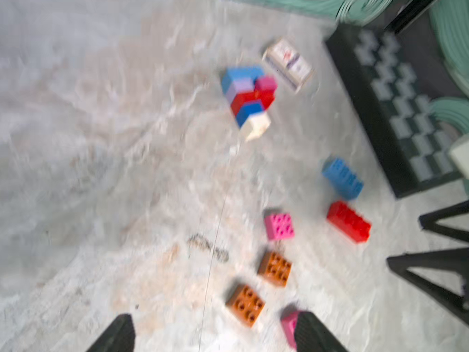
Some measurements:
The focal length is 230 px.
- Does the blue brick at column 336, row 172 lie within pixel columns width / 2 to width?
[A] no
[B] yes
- B
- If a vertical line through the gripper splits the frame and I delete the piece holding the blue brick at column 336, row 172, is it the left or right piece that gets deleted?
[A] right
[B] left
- A
